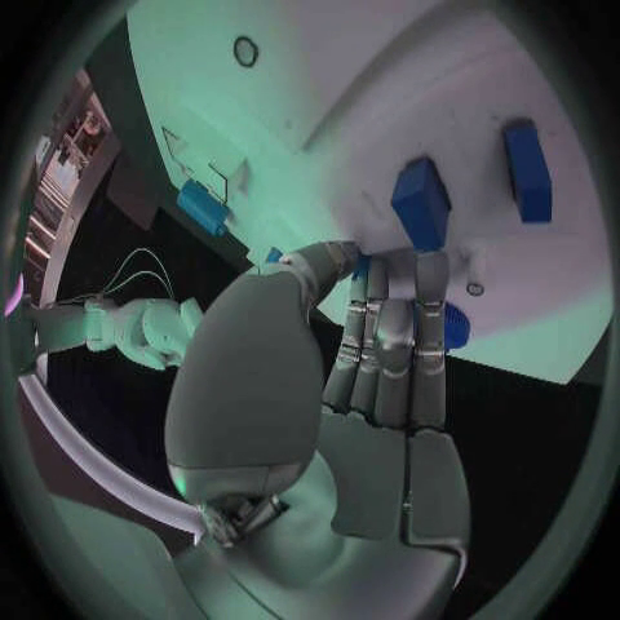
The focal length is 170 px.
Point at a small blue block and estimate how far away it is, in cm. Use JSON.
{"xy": [420, 203], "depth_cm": 4.3}
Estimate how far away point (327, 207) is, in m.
0.10
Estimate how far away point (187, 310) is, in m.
0.24
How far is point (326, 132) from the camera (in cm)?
5.9
